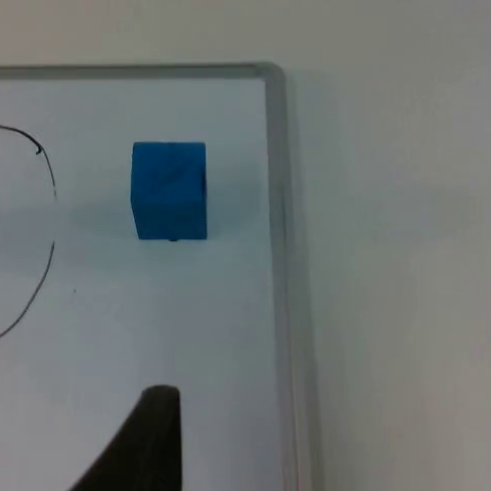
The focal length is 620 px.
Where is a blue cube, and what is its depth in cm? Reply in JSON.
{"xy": [172, 190], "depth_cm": 39.8}
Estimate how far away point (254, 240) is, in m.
0.437
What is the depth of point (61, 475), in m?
0.368
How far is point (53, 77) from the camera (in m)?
0.518
